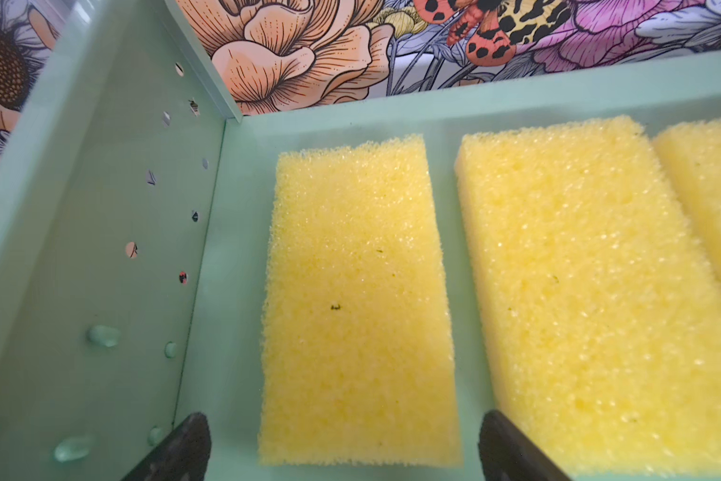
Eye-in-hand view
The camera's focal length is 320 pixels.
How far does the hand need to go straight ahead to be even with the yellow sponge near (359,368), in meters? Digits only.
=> 0.020
